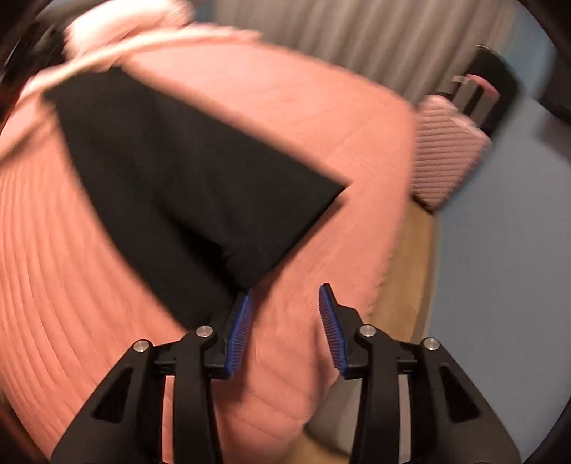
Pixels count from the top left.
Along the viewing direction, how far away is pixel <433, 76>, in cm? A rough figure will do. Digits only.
89
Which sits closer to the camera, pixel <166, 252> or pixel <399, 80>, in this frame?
pixel <166, 252>
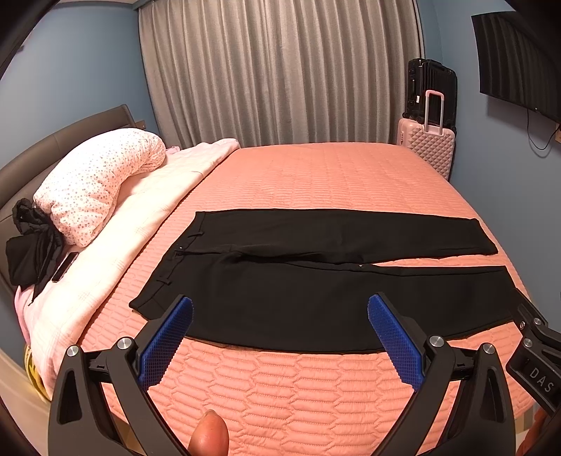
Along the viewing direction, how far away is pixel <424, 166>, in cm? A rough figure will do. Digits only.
89
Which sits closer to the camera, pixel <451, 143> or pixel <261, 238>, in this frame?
pixel <261, 238>
